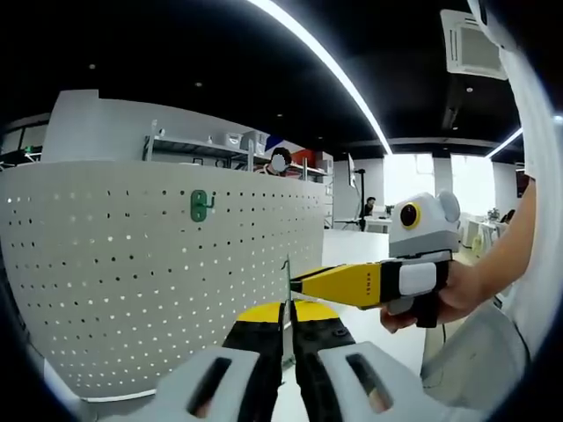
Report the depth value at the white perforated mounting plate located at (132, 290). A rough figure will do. 6 inches
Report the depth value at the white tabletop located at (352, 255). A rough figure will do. 42 inches
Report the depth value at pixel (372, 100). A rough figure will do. 104 inches
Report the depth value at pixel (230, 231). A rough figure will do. 11 inches
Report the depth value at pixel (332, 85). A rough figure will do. 93 inches
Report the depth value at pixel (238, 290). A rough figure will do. 12 inches
